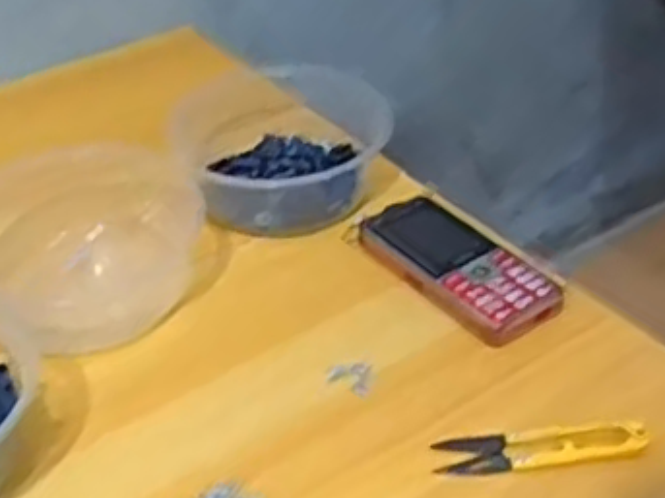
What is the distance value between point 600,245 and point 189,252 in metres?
0.893

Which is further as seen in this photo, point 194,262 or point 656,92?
point 656,92

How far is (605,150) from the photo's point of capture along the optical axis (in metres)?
1.415

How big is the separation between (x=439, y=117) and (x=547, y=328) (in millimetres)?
652

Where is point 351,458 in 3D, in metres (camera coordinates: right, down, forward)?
(0.010, 0.104, 0.539)

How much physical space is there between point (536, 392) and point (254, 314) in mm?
173

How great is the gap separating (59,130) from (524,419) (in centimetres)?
47.1

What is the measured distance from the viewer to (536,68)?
4.144 ft

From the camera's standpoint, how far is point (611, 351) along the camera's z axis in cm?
58.5

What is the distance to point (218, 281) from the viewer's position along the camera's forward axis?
26.08 inches

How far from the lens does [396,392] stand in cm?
57.6

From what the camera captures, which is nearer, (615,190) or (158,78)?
(158,78)

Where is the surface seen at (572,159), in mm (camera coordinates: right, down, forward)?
(314, -116, 1394)

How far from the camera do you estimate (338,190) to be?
694 millimetres

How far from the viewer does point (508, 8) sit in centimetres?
119.7

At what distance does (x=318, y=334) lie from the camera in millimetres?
620

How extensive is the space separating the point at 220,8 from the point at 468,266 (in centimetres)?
42.0

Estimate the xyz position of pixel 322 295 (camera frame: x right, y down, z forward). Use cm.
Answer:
(-0.6, 2.8, 64.9)

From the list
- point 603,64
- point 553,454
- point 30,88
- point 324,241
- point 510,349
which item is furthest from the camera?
point 603,64

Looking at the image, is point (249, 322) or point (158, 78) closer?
point (249, 322)

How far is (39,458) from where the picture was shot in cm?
55.7

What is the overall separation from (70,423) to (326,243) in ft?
0.637

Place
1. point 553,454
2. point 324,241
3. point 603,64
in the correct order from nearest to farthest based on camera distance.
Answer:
point 553,454
point 324,241
point 603,64
